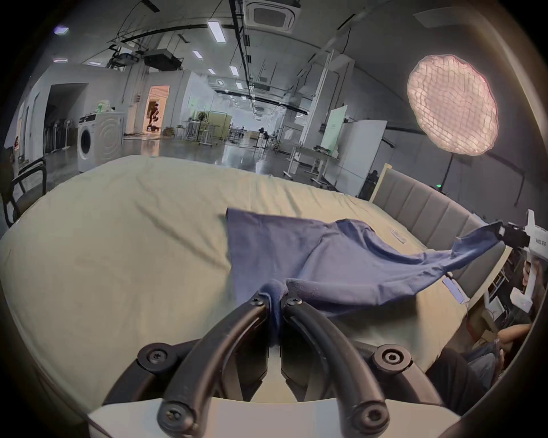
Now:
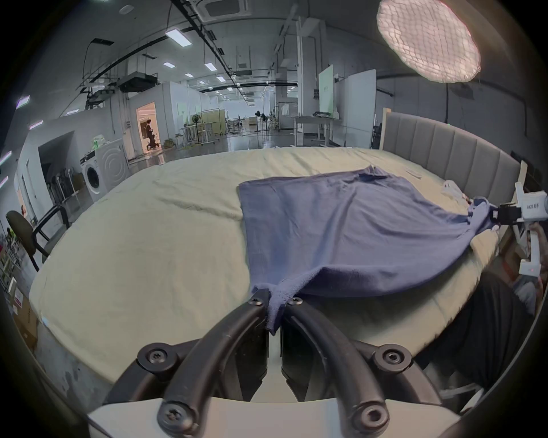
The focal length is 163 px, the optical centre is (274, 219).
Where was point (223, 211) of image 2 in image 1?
[200, 249]
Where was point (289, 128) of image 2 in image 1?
[287, 153]
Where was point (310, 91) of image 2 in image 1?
[317, 124]
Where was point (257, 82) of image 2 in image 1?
[271, 99]
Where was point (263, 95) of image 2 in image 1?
[271, 113]
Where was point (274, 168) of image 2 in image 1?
[264, 203]
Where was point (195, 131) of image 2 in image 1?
[197, 128]
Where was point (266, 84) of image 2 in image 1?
[278, 104]
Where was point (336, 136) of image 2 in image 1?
[329, 174]
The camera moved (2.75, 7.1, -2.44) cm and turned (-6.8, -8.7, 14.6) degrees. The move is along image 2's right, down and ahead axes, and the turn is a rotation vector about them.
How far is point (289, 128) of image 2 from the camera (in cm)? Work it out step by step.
In image 1: (287, 153)
Lens distortion: too large to triangulate
Depth by eye ≈ 629.5 cm
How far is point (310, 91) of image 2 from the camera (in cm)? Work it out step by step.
In image 1: (317, 124)
Lens distortion: too large to triangulate
Depth by eye ≈ 460.1 cm
